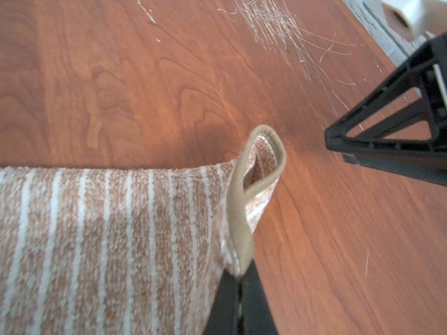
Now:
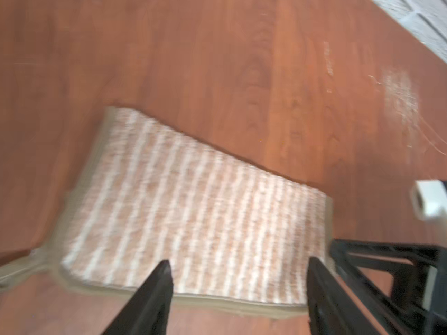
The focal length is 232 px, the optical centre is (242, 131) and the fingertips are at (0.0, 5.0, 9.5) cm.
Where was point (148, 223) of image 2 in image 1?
out of view
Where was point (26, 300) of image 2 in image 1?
out of view
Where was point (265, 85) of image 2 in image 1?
[25, 65]
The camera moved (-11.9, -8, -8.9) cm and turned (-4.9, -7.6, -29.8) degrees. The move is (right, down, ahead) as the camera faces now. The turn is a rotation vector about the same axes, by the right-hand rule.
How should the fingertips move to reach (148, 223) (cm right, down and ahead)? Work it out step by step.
Same point in image 1: out of view, so can't triangulate
Estimated depth ≈ 18.6 cm
Right of the camera ≈ -7.5 cm
Down from the camera ≈ 6.9 cm
From the fingertips = (right, down, depth) − fingertips = (-7.5, 6.9, 18.6) − (0.0, 5.0, 9.5) = (-7.5, 1.9, 9.1) cm
Would closing now pinch that exact spot? no
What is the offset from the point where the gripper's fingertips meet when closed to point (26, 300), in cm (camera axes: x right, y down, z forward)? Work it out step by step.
Same point in image 1: out of view, so can't triangulate
Estimated depth ≈ 14.5 cm
Right of the camera ≈ -13.5 cm
Down from the camera ≈ 9.9 cm
From the fingertips = (right, down, depth) − fingertips = (-13.5, 9.9, 14.5) − (0.0, 5.0, 9.5) = (-13.5, 4.9, 5.0) cm
Would closing now pinch that exact spot? no
